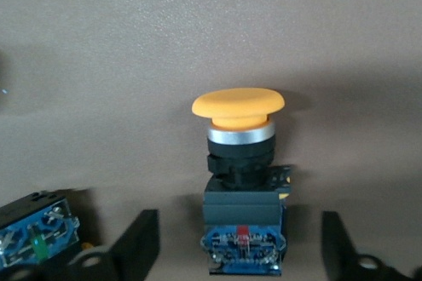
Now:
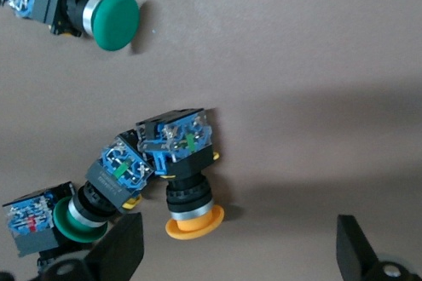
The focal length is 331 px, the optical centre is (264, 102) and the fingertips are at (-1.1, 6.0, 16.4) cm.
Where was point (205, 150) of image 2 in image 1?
[66, 251]
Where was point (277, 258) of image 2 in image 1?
out of view
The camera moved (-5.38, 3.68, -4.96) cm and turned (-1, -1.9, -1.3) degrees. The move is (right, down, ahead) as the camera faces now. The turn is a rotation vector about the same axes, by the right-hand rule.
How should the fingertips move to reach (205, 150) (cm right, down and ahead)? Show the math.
Same point in image 1: (66, 251)
Lens distortion: small
Corrected for the turn = (66, 251) rotated by (1, 1.9, 1.3) degrees = (79, 237)
Shift in x = 79 - 205 = -126 px
Pixels from centre = 79 - 264 = -185 px
Depth = (focal length * move right - pixels from centre * move ahead) / shift = (331 * (-5.38) - (-185) * (-4.96)) / (-126) = (-1780.78 - 917.6) / (-126) = -2698.38 / (-126) = 21.4 cm
Right of the camera = (x - centre x) * depth / focal length = (205 - 264) * 21.4 / 331 = -3.8 cm
Down from the camera = (y - centre y) * depth / focal length = (150 - 102) * 21.4 / 331 = 3.1 cm
From the fingertips = (right, down, depth) - fingertips = (-3.8, 3.1, 21.4) - (-1.1, 6.0, 16.4) = (-2.7, -2.9, 5.0) cm
Is that point where the fingertips would close? no
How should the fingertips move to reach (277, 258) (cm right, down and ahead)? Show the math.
Same point in image 1: out of view, so can't triangulate
Depth ≈ 23.7 cm
Right of the camera = (x - centre x) * depth / focal length = (277 - 264) * 23.7 / 331 = 0.9 cm
Down from the camera = (y - centre y) * depth / focal length = (258 - 102) * 23.7 / 331 = 11.2 cm
From the fingertips = (right, down, depth) - fingertips = (0.9, 11.2, 23.7) - (-1.1, 6.0, 16.4) = (2.0, 5.2, 7.3) cm
Is that point where the fingertips would close? no
